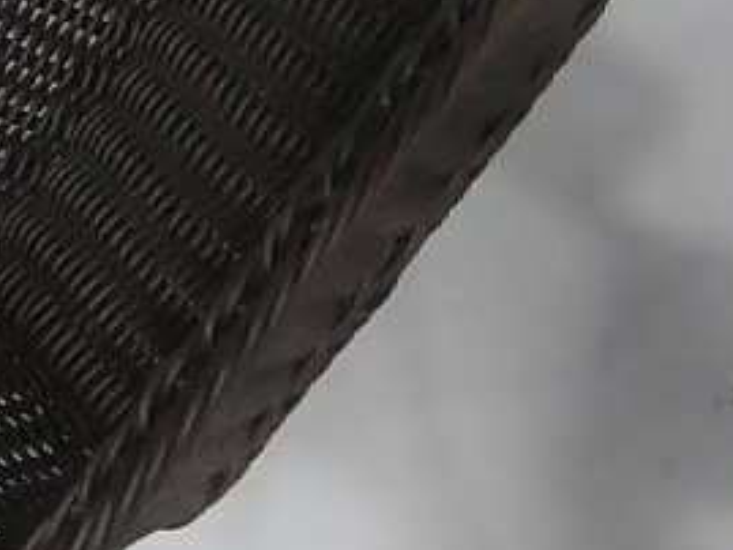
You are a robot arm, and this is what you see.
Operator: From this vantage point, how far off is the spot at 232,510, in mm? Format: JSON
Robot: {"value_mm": 395}
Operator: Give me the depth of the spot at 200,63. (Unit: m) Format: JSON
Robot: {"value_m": 0.425}
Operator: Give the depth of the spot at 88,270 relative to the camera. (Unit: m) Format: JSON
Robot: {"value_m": 0.423}
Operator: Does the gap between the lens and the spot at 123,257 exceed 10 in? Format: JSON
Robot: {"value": true}
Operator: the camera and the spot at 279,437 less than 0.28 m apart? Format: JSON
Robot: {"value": false}
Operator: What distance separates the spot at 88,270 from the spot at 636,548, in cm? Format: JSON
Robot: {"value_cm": 18.2}
